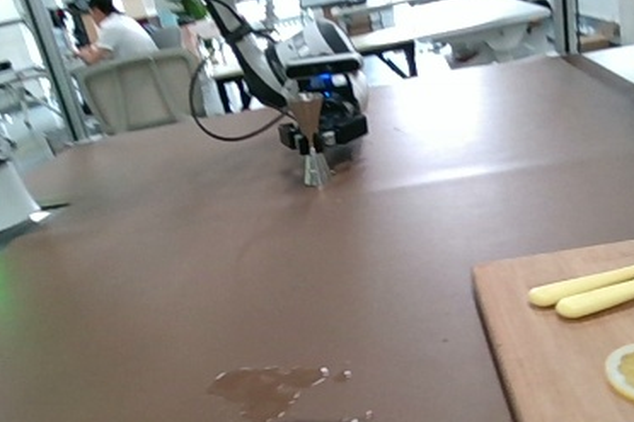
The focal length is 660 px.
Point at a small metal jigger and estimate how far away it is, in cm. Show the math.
Pixel: (305, 108)
Edges: (304, 93), (315, 186)
Apparent span = √((315 - 304)² + (186 - 93)²) = 94 px
Actual span ≈ 12.5 cm
Distance from the camera = focal length · actual span / apparent span = 660 · 12.5 / 94 = 87.8 cm
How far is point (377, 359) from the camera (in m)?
0.468
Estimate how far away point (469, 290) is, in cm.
53.8
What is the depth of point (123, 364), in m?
0.531
